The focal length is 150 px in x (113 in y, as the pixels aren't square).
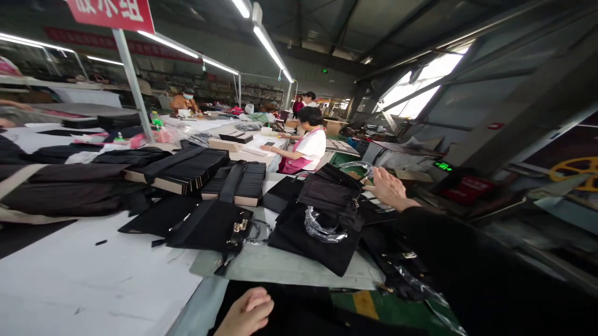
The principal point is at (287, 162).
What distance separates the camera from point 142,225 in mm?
491

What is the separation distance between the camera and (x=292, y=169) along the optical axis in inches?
57.56

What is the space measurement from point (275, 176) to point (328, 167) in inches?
12.70

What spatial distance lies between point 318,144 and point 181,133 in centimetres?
107.3

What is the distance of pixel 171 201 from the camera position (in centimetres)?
58.9

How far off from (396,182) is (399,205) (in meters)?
0.108

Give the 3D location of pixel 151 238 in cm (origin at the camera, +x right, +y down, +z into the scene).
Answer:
(-41.9, 31.2, 44.6)

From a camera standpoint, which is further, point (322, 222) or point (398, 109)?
point (398, 109)

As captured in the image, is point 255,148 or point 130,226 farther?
point 255,148

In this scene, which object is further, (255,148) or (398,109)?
(398,109)

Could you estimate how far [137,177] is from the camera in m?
0.539

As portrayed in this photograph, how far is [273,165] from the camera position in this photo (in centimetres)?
111.5

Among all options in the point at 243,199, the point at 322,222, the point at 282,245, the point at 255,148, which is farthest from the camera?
the point at 255,148

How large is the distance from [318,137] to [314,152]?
177 mm

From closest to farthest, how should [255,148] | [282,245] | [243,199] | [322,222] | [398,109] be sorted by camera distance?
[282,245] < [322,222] < [243,199] < [255,148] < [398,109]

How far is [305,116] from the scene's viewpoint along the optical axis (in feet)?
3.780

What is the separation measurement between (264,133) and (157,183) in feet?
4.520

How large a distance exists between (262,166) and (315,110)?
773 mm

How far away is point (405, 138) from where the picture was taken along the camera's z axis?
165.04 inches

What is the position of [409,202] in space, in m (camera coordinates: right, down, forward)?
(0.282, 0.123, 0.334)

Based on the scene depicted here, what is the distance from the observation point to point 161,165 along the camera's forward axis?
629 mm

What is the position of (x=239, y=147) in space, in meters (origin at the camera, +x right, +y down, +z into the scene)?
(-0.421, -0.171, 1.277)

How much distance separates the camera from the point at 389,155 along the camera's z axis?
288.8cm
